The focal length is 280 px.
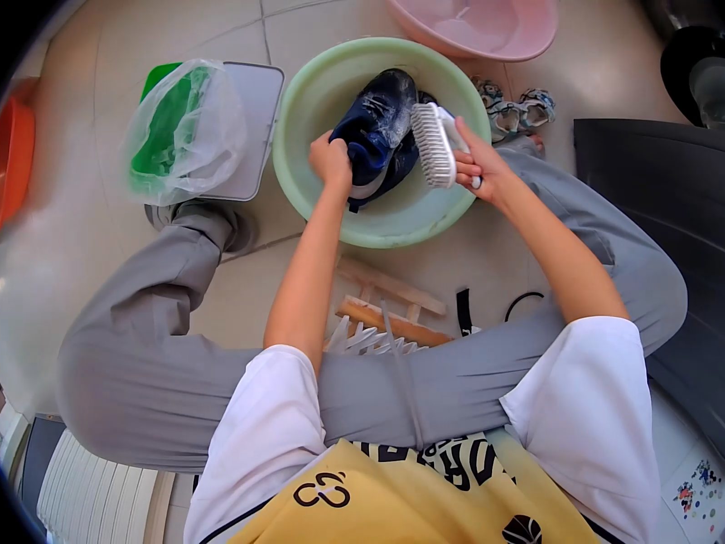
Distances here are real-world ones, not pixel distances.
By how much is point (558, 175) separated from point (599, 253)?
17.3cm

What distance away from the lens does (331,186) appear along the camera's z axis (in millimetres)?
364

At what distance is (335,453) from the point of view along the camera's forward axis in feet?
0.56

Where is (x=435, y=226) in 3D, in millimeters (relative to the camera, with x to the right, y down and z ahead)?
(123, -79, 461)

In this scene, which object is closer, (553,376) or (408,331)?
(553,376)

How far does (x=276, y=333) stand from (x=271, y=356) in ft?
0.13

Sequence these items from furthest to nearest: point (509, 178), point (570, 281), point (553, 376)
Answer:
point (509, 178) → point (570, 281) → point (553, 376)

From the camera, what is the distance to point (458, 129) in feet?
1.03

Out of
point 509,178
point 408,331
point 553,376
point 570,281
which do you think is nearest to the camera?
point 553,376

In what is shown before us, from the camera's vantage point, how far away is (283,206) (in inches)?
20.79

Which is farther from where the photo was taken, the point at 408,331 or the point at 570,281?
the point at 408,331

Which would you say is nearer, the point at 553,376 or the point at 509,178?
the point at 553,376

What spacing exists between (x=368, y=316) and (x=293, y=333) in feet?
0.45

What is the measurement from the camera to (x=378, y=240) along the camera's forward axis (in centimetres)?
45.6

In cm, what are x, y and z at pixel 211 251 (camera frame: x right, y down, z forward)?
(-24.0, -3.3, 39.5)

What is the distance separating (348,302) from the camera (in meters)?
0.39

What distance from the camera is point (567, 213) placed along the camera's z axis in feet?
1.03

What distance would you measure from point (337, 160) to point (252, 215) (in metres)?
0.23

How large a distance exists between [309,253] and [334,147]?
16.5 cm

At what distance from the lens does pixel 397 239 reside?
45.8 centimetres

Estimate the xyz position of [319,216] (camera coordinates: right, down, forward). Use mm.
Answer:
(-56, -71, 351)

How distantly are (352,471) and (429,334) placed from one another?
29.3 centimetres

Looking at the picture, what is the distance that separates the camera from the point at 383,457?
0.20 metres
